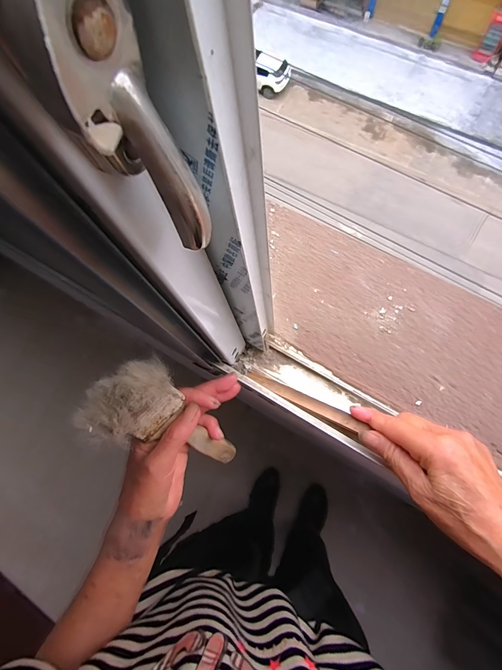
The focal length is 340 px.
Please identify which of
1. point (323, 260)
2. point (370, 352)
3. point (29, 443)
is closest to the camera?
point (370, 352)

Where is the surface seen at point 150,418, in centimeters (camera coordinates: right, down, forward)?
(-7.8, 6.5, 26.2)

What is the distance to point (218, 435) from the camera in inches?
12.64

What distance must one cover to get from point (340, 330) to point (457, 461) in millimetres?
157

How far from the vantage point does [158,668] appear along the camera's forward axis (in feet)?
0.781

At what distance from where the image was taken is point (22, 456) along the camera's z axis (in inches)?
62.05

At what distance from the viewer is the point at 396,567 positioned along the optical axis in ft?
4.121

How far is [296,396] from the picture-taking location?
0.317m

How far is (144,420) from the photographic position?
0.258 metres

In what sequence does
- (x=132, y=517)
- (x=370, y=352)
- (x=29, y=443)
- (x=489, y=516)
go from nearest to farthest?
(x=489, y=516) < (x=132, y=517) < (x=370, y=352) < (x=29, y=443)

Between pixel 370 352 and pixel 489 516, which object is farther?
pixel 370 352

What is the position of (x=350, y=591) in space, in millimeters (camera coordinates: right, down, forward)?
(389, 1005, 1320)

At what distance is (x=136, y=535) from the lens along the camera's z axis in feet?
0.904

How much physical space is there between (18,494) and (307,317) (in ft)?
5.728

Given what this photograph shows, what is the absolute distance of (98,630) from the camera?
0.944 ft

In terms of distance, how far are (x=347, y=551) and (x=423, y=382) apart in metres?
1.360

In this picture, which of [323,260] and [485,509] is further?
[323,260]

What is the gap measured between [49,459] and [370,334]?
1713 mm

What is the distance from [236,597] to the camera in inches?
13.53

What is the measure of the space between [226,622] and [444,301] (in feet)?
1.177

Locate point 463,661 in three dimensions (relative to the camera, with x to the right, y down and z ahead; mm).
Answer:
(649, 998, 1029)

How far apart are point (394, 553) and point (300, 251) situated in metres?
1.381
